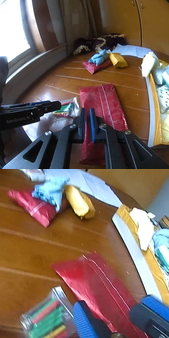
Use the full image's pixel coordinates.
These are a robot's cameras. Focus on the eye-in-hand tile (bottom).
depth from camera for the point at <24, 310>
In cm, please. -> Somewhere near 14.6 cm.
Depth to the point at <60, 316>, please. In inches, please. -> The point at <60, 316> sits about 6.2 in away.
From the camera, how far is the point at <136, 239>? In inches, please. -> Close to 12.7 in.
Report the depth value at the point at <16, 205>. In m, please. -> 0.255 m, roughly.
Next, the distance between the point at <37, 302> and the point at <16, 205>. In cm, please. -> They're about 17.3 cm apart.
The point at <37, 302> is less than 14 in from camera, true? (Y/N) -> Y
